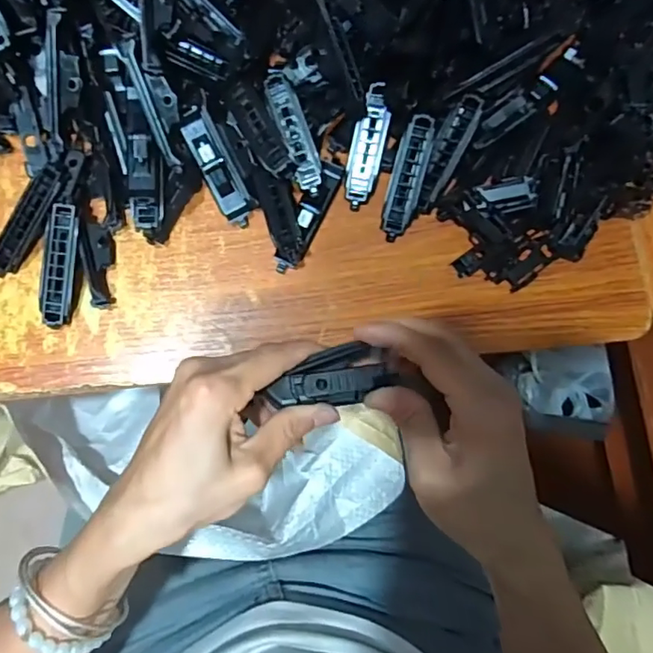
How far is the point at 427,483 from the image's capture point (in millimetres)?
269

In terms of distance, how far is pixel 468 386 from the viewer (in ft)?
0.873

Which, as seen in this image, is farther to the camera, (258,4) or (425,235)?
(425,235)

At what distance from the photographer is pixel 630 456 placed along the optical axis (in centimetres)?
45.1

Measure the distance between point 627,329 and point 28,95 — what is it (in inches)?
15.87

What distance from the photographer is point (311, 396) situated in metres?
0.273

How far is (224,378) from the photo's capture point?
0.801ft

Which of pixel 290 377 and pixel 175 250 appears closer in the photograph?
pixel 290 377

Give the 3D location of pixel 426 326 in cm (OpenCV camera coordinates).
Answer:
(4.7, -0.1, 27.9)

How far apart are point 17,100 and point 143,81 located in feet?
0.263

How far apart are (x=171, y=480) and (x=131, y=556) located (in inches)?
1.66

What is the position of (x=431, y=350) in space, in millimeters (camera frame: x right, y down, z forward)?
(48, 10, 271)

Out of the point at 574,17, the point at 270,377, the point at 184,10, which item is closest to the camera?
the point at 270,377

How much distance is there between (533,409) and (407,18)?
2.322 feet

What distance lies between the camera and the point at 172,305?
0.337m

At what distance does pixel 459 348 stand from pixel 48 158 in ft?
0.885

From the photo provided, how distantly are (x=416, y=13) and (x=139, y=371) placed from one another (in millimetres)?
273

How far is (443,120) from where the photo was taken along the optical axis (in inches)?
13.56

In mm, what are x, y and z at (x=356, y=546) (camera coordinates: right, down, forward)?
(18, 162, 425)

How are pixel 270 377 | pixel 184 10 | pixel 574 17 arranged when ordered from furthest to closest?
pixel 574 17 → pixel 184 10 → pixel 270 377

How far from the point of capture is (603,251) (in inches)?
14.53

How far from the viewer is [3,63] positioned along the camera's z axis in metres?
0.279
